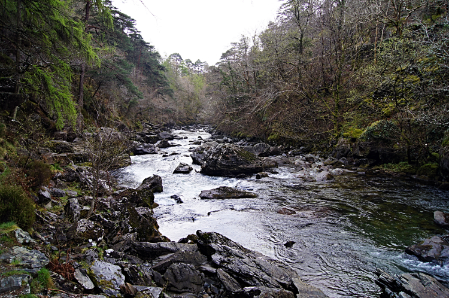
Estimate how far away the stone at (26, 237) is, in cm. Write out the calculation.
Opposite edges: (18, 227), (32, 244)
True size ≈ 33.2 cm
Apparent size = √((32 - 18)² + (244 - 227)²) = 22 px
Focal length ≈ 230 px
Depth = focal length × true size / apparent size = 230 × 33.2 / 22 = 347.1 cm
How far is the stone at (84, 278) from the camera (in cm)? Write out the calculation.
Opposite edges: (75, 269), (92, 289)
True size ≈ 34.3 cm
Apparent size = √((92 - 75)² + (289 - 269)²) = 26 px
Depth = focal length × true size / apparent size = 230 × 34.3 / 26 = 303.4 cm
